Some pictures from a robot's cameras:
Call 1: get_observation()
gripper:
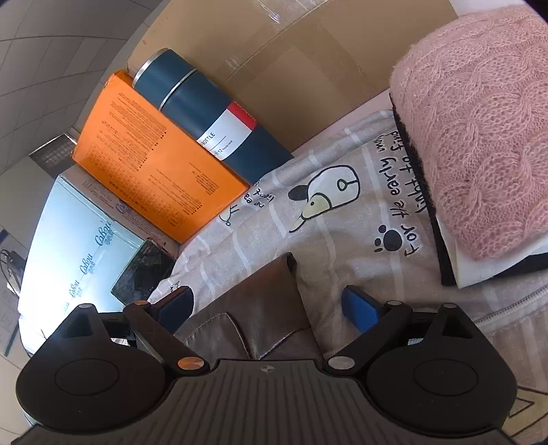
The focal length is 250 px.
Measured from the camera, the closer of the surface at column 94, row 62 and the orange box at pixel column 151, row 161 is the orange box at pixel column 151, row 161.
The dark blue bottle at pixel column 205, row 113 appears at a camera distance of twenty-five centimetres.
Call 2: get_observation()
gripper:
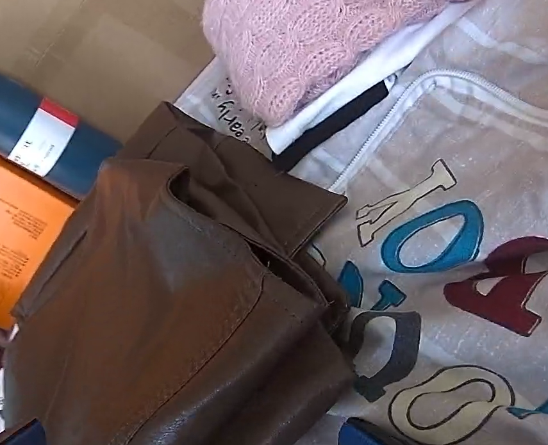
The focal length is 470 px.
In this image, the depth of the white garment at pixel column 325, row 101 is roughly twenty-one centimetres.
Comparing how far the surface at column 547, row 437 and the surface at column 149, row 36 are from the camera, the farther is the surface at column 149, row 36.
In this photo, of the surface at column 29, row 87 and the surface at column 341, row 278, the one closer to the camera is the surface at column 341, row 278.
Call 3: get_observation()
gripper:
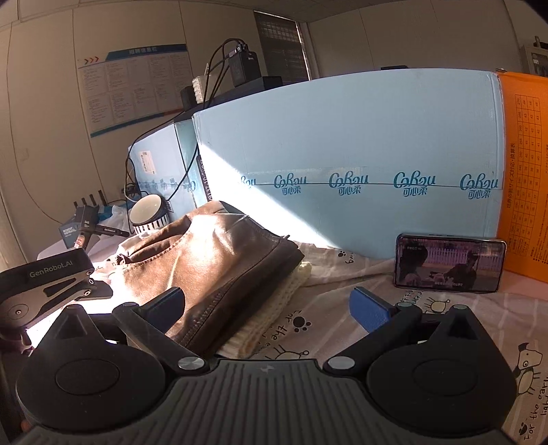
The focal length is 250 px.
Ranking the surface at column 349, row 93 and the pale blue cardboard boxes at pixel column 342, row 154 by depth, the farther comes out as the pale blue cardboard boxes at pixel column 342, row 154.
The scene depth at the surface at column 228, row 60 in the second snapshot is twenty-four centimetres.
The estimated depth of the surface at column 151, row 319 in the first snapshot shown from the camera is eight centimetres.
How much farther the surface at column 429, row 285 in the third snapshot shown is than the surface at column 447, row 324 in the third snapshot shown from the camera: twenty-one centimetres.
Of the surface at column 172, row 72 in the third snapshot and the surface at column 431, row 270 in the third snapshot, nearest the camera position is the surface at column 431, row 270 in the third snapshot.
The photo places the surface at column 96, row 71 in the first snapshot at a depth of two hundred fifty-seven centimetres.
